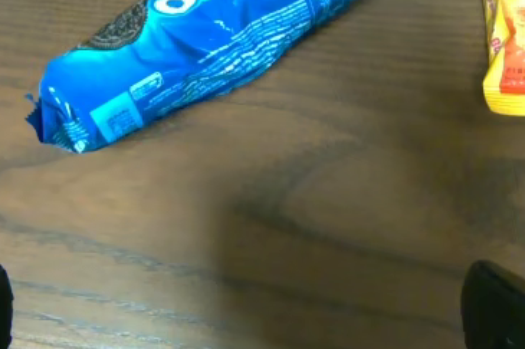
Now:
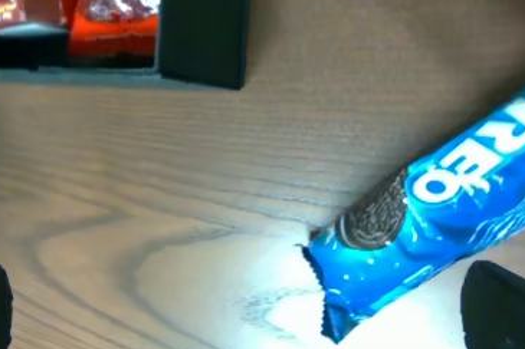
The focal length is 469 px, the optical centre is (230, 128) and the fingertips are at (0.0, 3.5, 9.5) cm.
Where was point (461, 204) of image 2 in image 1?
[194, 16]
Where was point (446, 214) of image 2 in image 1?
[180, 24]
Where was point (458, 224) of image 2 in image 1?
[189, 42]
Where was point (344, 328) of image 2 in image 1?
[56, 131]
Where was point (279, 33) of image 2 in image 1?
out of view
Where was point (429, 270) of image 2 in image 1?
[157, 80]
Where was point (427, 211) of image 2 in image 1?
[164, 20]
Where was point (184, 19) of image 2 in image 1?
out of view
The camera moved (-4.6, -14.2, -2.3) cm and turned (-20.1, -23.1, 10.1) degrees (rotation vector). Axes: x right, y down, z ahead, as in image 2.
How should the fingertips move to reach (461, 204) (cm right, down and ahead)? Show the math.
In image 1: (194, 16)
Lens distortion: small
Corrected for the turn = (194, 16) rotated by (20.1, 23.1, -10.1) degrees = (359, -203)
Disparity in y = -203 - 204 = -407 px
Pixels from centre = -203 - 128 = -331 px
Depth = (focal length · move down - pixels from centre · move ahead) / disparity = (469 · (-14.2) - (-331) · (-2.3)) / (-407) = (-6659.8 - 761.3) / (-407) = -7421.1 / (-407) = 18.2 cm
Right of the camera = (x - centre x) · depth / focal length = (461 - 230) · 18.2 / 469 = 9.0 cm
Down from the camera = (y - centre y) · depth / focal length = (204 - 128) · 18.2 / 469 = 2.9 cm
From the fingertips = (right, down, depth) - fingertips = (9.0, 2.9, 18.2) - (0.0, 3.5, 9.5) = (9.0, -0.6, 8.7) cm
Between the fingers? no
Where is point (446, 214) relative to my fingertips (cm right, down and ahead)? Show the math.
In image 1: (180, 24)
Lens distortion: small
Corrected for the turn = (180, 24) rotated by (20.1, 23.1, -10.1) degrees = (344, -186)
Disparity in y = -186 - 214 = -400 px
Pixels from centre = -186 - 128 = -314 px
Depth = (focal length · move down - pixels from centre · move ahead) / disparity = (469 · (-14.2) - (-314) · (-2.3)) / (-400) = (-6659.8 - 722.2) / (-400) = -7382 / (-400) = 18.5 cm
Right of the camera = (x - centre x) · depth / focal length = (446 - 230) · 18.5 / 469 = 8.5 cm
Down from the camera = (y - centre y) · depth / focal length = (214 - 128) · 18.5 / 469 = 3.4 cm
From the fingertips = (right, down, depth) - fingertips = (8.5, 3.4, 18.5) - (0.0, 3.5, 9.5) = (8.5, -0.1, 9.0) cm
Between the fingers? no
